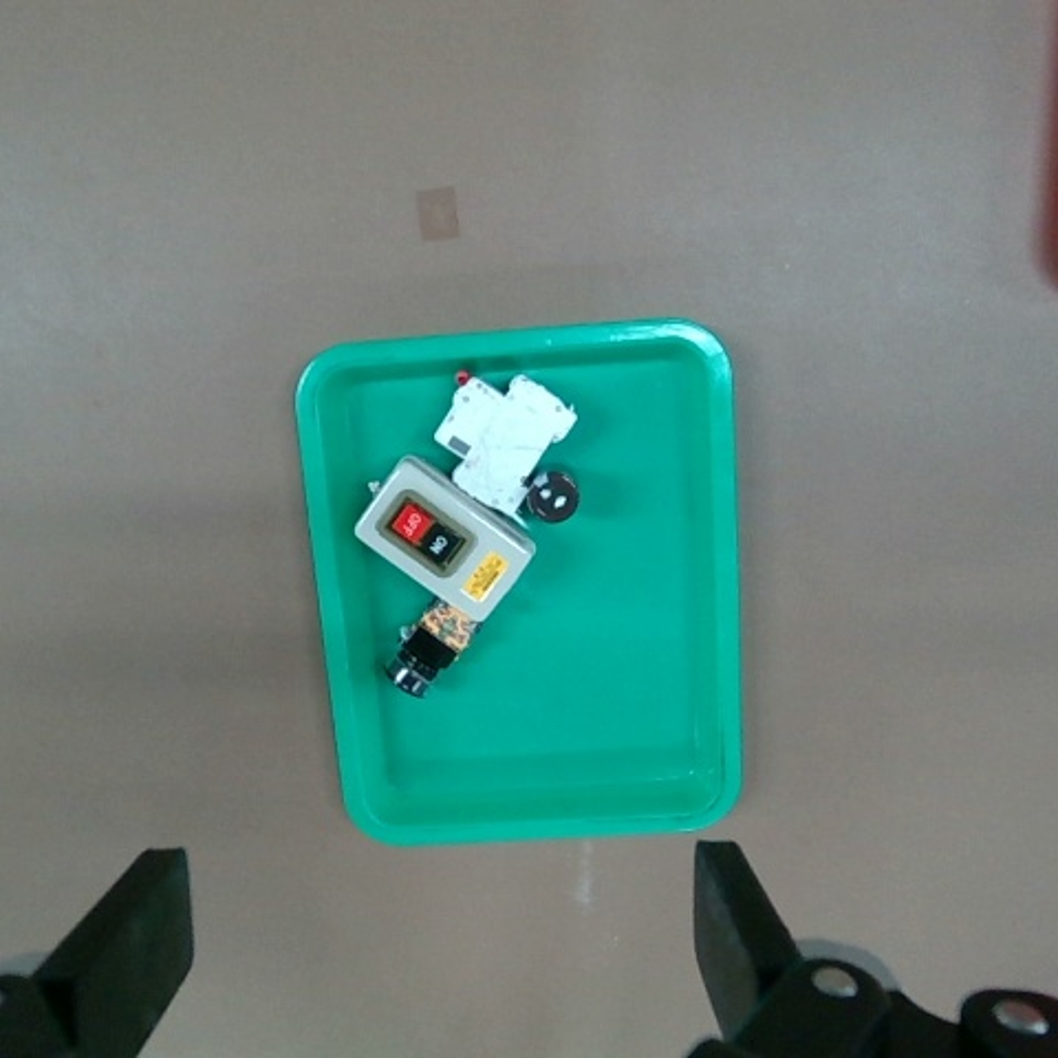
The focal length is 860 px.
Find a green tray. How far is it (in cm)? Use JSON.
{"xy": [585, 721], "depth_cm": 58.0}
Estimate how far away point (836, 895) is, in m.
0.60
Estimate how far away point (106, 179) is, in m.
0.52
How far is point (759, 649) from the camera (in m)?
0.57
